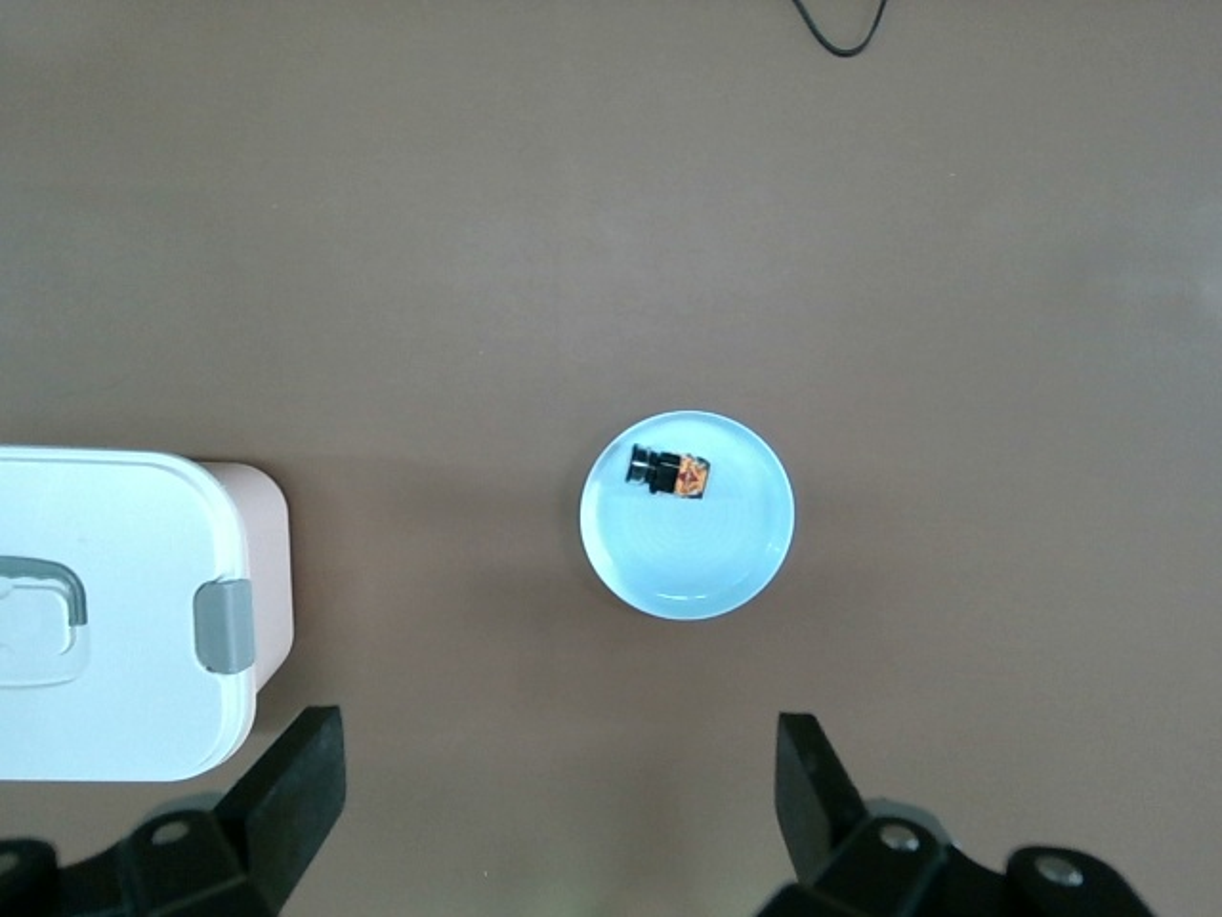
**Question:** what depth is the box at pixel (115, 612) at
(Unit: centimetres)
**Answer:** 50.7cm.

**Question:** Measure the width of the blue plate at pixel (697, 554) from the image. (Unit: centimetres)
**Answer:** 18.5cm.

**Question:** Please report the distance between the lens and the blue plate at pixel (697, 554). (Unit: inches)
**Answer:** 26.2in.

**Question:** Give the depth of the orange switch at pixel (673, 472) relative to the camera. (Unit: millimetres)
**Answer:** 631mm.

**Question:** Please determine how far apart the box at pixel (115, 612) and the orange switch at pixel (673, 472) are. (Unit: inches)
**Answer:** 16.7in.

